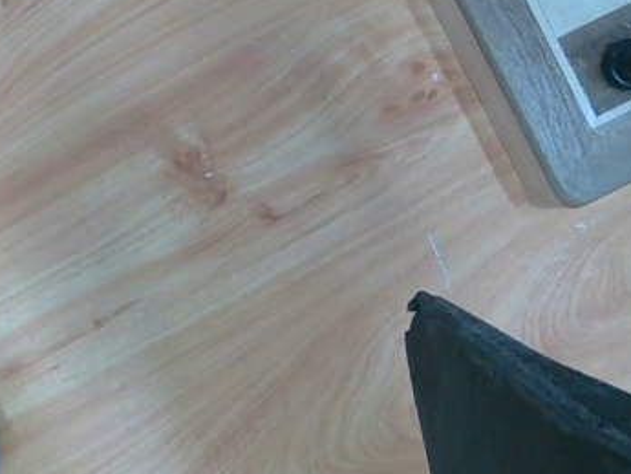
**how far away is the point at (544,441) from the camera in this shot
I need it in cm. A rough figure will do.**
Around 10 centimeters

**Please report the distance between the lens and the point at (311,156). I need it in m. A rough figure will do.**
Around 0.30 meters

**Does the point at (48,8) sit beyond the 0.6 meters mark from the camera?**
No

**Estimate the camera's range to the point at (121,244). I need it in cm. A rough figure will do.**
Around 29 centimeters

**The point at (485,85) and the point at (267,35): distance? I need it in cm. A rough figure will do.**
Around 8 centimeters

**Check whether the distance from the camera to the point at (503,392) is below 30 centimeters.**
Yes

